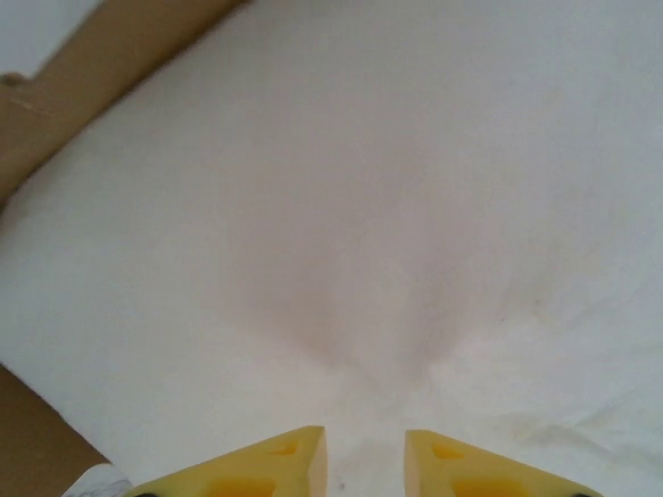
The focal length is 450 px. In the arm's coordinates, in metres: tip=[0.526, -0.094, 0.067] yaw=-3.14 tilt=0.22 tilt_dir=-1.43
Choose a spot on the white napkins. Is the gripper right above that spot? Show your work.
White napkins: pixel (375, 205)
Spot straight below the gripper: (369, 399)
Offset right in the image ≈ 0.001 m
Offset up in the image ≈ 0.049 m
Image right, in the arm's axes = (cos(yaw), sin(yaw)) = (cos(-3.14), sin(-3.14)) = (-1.000, -0.002)
Image up, in the arm's axes = (-sin(yaw), cos(yaw)) = (0.002, -1.000)
Move = offset right × image right + offset up × image up = 0.001 × (-1.000, -0.002) + 0.049 × (0.002, -1.000) = (-0.001, -0.049) m
Goal = tip + move = (0.526, -0.094) + (-0.001, -0.049) = (0.525, -0.143) m
Length of the move = √((-0.001)² + (-0.049)²) = 0.049 m
Lined up (within 0.02 m)? 0.049 ≥ 0.02, so no
